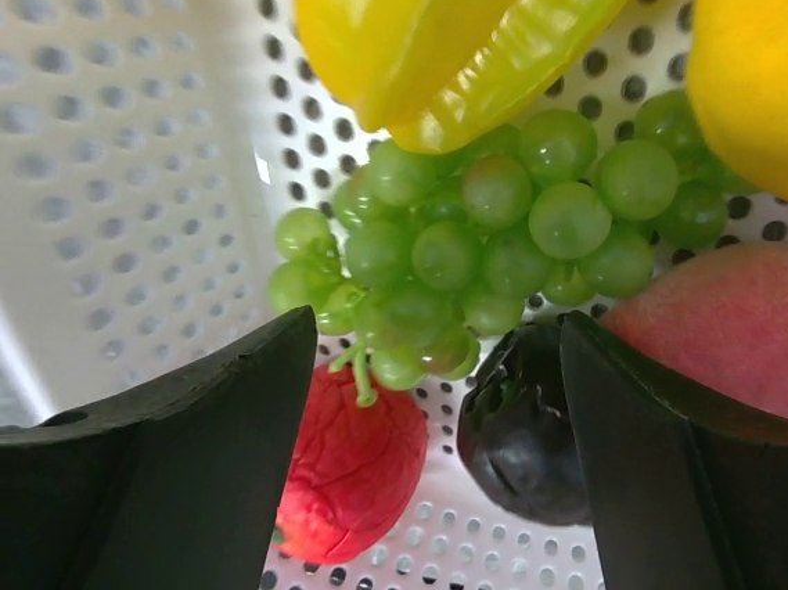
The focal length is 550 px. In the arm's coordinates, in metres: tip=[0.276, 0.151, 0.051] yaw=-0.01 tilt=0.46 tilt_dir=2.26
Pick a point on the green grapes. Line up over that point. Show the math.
Green grapes: at (485, 231)
Going straight down, the gripper lands at: (434, 322)
Error right in the picture ≈ 0.012 m
Error up in the picture ≈ 0.026 m
Picture right, in the arm's axes = (cos(yaw), sin(yaw)) = (cos(-0.01), sin(-0.01)) = (1.000, -0.010)
Picture up, in the arm's axes = (-sin(yaw), cos(yaw)) = (0.010, 1.000)
Move = error right × picture right + error up × picture up = 0.012 × (1.000, -0.010) + 0.026 × (0.010, 1.000) = (0.012, 0.026) m
New position = tip + move = (0.276, 0.151) + (0.012, 0.026) = (0.288, 0.177) m
Length of the move = √(0.012² + 0.026²) = 0.029 m
Lined up already (within 0.02 m)? 0.029 ≥ 0.02, so no
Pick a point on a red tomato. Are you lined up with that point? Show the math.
Red tomato: at (353, 467)
Going straight down, the gripper lands at: (434, 322)
Error right in the picture ≈ -0.027 m
Error up in the picture ≈ -0.060 m
Picture right, in the arm's axes = (cos(yaw), sin(yaw)) = (cos(-0.01), sin(-0.01)) = (1.000, -0.010)
Picture up, in the arm's axes = (-sin(yaw), cos(yaw)) = (0.010, 1.000)
Move = error right × picture right + error up × picture up = -0.027 × (1.000, -0.010) + (-0.060) × (0.010, 1.000) = (-0.028, -0.060) m
New position = tip + move = (0.276, 0.151) + (-0.028, -0.060) = (0.248, 0.091) m
Length of the move = √((-0.028)² + (-0.060)²) = 0.066 m
Lined up (within 0.02 m)? 0.066 ≥ 0.02, so no
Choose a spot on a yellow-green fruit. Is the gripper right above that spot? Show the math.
Yellow-green fruit: at (443, 22)
Going straight down, the gripper lands at: (434, 322)
Error right in the picture ≈ 0.006 m
Error up in the picture ≈ 0.077 m
Picture right, in the arm's axes = (cos(yaw), sin(yaw)) = (cos(-0.01), sin(-0.01)) = (1.000, -0.010)
Picture up, in the arm's axes = (-sin(yaw), cos(yaw)) = (0.010, 1.000)
Move = error right × picture right + error up × picture up = 0.006 × (1.000, -0.010) + 0.077 × (0.010, 1.000) = (0.007, 0.077) m
New position = tip + move = (0.276, 0.151) + (0.007, 0.077) = (0.283, 0.228) m
Length of the move = √(0.007² + 0.077²) = 0.077 m
Lined up (within 0.02 m)? 0.077 ≥ 0.02, so no
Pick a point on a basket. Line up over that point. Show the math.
Basket: at (126, 202)
Going straight down, the gripper lands at: (434, 322)
Error right in the picture ≈ -0.089 m
Error up in the picture ≈ 0.027 m
Picture right, in the arm's axes = (cos(yaw), sin(yaw)) = (cos(-0.01), sin(-0.01)) = (1.000, -0.010)
Picture up, in the arm's axes = (-sin(yaw), cos(yaw)) = (0.010, 1.000)
Move = error right × picture right + error up × picture up = -0.089 × (1.000, -0.010) + 0.027 × (0.010, 1.000) = (-0.089, 0.028) m
New position = tip + move = (0.276, 0.151) + (-0.089, 0.028) = (0.187, 0.179) m
Length of the move = √((-0.089)² + 0.028²) = 0.093 m
Lined up already (within 0.02 m)? 0.093 ≥ 0.02, so no
